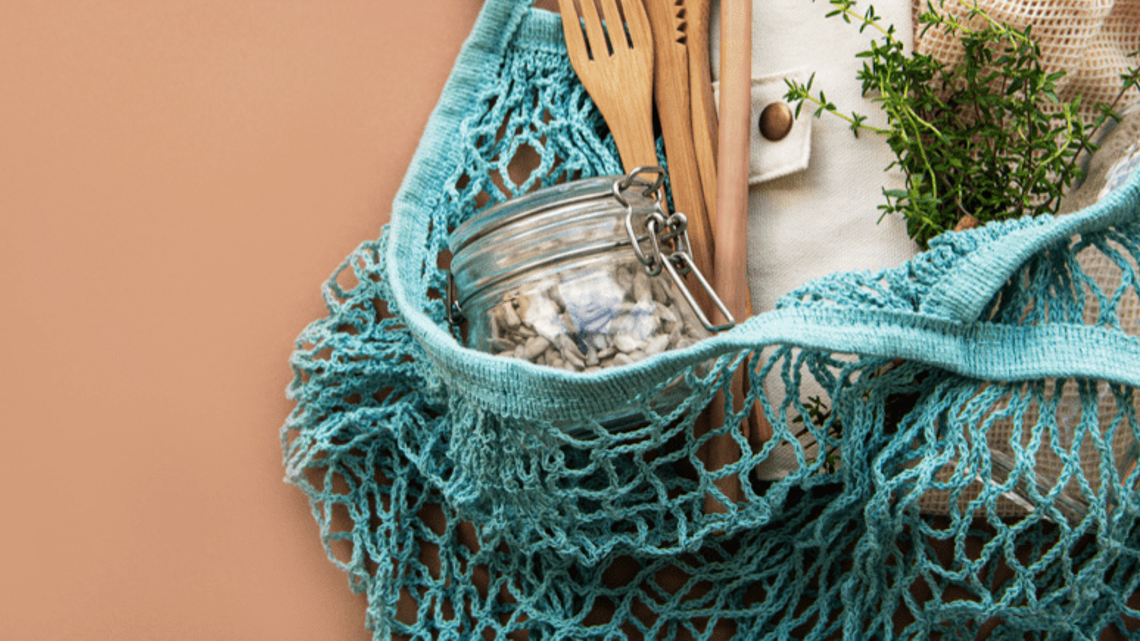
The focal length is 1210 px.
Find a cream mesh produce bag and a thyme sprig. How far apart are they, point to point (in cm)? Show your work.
Cream mesh produce bag: at (1070, 19), depth: about 39.9 cm
Thyme sprig: at (974, 105), depth: about 40.7 cm
Difference in the image plane: about 4.0 cm
Depth difference = 40.7 - 39.9 = 0.8 cm
Distance = sqrt(difference in the image plane^2 + depth difference^2) = sqrt(4.0^2 + 0.8^2) = 4.1 cm
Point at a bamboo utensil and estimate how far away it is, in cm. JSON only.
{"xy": [735, 130], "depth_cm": 40.0}
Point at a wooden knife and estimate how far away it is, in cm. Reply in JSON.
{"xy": [666, 62], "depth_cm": 41.3}
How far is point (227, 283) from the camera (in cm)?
43.2
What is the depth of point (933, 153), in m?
0.391
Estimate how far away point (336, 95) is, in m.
0.439
